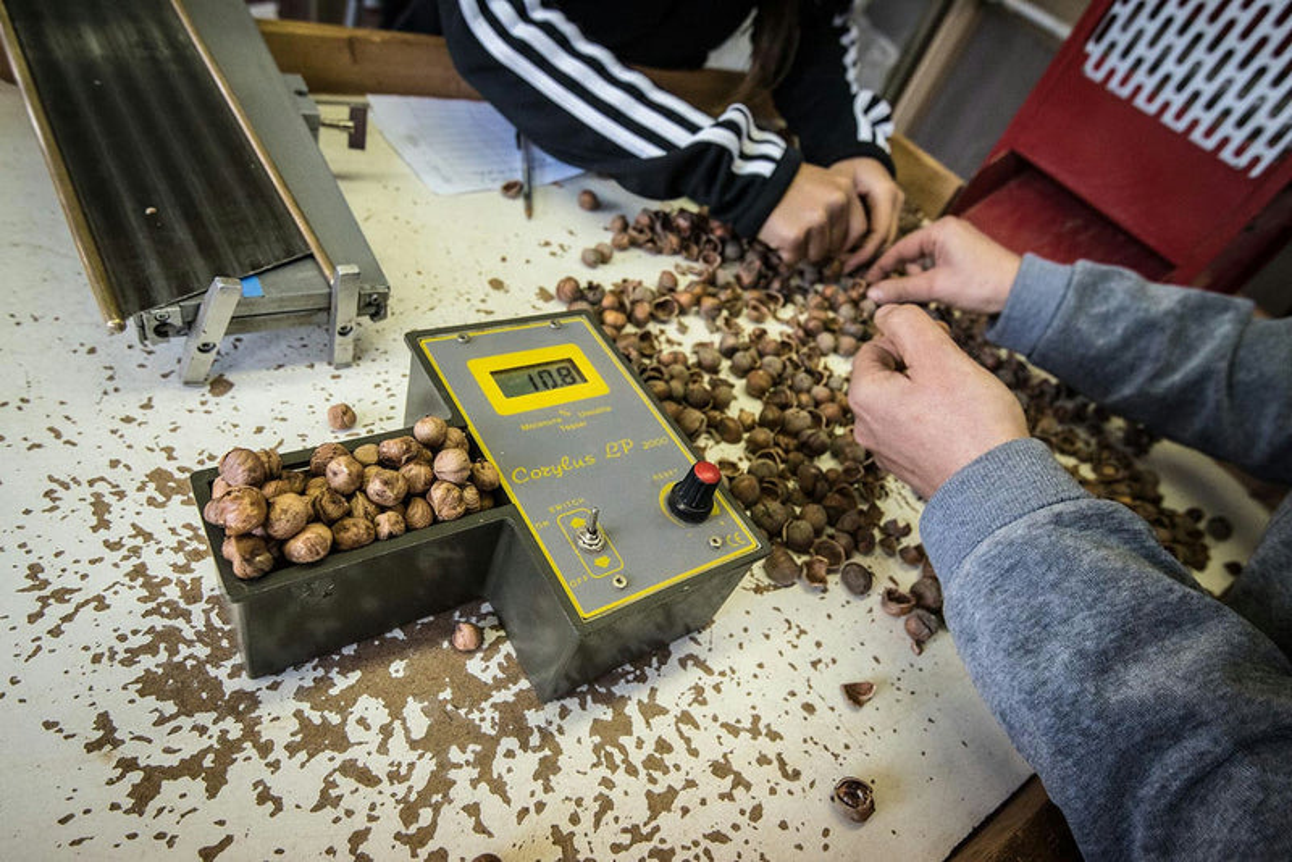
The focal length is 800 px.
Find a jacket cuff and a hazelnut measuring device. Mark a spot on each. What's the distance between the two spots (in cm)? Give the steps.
Jacket cuff: at (992, 499), depth ≈ 34.0 cm
Hazelnut measuring device: at (583, 496), depth ≈ 31.8 cm
Offset across the image ≈ 17.2 cm
Depth offset = 34.0 - 31.8 = 2.2 cm
Distance = sqrt(offset across the image^2 + depth offset^2) = sqrt(17.2^2 + 2.2^2) = 17.3 cm
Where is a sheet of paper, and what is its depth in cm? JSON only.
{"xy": [459, 144], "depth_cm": 57.2}
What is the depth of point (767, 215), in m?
0.535
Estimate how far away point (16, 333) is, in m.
0.367
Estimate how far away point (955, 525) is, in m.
0.345
